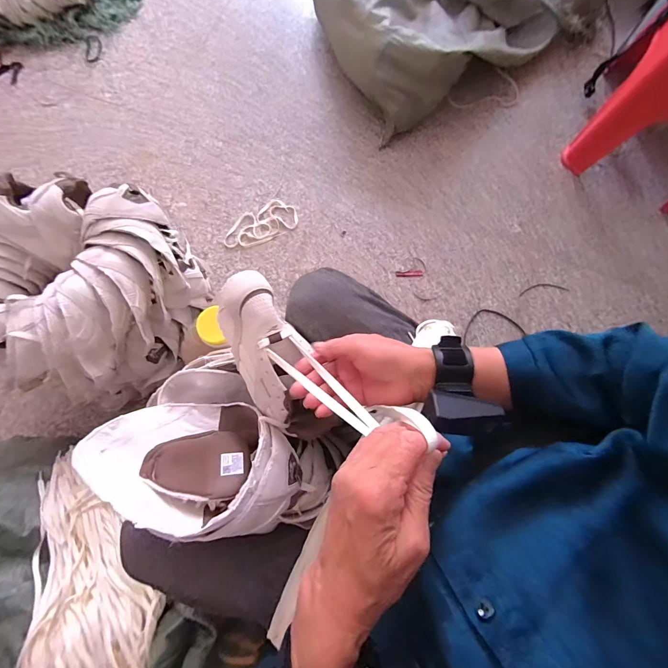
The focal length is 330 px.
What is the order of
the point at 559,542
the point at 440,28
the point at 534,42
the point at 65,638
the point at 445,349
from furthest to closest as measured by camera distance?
1. the point at 534,42
2. the point at 440,28
3. the point at 65,638
4. the point at 445,349
5. the point at 559,542

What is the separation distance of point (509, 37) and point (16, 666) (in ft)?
6.069

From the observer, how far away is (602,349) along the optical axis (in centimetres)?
27.8

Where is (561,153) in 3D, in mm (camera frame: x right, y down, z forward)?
(656, -519, 955)

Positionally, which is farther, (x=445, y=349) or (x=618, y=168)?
(x=618, y=168)

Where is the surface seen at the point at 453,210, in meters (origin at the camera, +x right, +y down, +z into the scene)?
(0.337, -0.346, 0.932)

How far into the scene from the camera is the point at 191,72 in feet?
3.468

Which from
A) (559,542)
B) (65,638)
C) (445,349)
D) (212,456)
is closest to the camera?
(559,542)

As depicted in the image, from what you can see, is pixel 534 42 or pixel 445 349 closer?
pixel 445 349

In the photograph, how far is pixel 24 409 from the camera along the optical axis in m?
0.906

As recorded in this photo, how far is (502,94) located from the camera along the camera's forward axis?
1.009 meters

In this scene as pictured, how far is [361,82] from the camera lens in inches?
36.63

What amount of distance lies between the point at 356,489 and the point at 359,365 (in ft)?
0.472

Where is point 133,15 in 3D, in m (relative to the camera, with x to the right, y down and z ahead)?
(-0.658, -1.042, 1.100)

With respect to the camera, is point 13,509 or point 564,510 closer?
point 564,510

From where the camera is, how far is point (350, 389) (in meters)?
0.370

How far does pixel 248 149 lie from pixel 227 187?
0.136 meters

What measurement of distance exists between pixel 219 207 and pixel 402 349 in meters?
0.853

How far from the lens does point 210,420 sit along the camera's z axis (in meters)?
0.445

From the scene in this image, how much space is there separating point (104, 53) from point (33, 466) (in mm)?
1240

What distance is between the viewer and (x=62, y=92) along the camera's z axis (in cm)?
106.9

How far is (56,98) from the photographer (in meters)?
1.064

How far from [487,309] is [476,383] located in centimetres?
61.3
